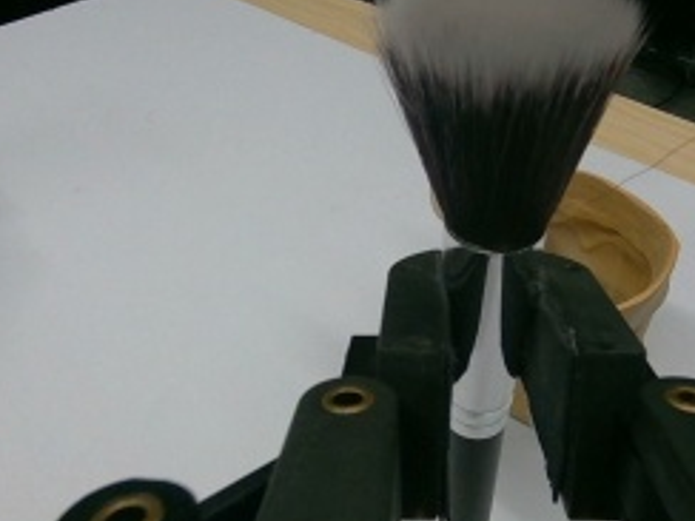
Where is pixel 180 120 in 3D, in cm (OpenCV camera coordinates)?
(-10.8, -9.2, 42.8)

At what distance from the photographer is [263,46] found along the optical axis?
0.497 metres

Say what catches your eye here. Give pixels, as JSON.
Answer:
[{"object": "makeup brush", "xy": [499, 183]}]

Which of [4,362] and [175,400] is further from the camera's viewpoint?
[4,362]

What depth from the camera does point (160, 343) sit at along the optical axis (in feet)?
0.956

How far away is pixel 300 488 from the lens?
5.8 cm

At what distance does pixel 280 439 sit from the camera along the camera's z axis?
0.817ft

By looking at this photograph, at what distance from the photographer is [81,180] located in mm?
387

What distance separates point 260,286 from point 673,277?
202 mm

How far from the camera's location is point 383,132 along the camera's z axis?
15.68 inches

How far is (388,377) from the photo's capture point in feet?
0.242

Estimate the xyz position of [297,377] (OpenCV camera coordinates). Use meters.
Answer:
(-0.020, 0.050, 0.270)

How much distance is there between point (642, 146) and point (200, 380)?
316mm

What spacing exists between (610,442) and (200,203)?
317 mm

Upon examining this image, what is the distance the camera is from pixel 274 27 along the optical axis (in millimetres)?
521

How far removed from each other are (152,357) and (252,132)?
0.584 feet

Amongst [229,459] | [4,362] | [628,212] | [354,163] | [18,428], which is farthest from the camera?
[354,163]

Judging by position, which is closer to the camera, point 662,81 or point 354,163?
point 354,163
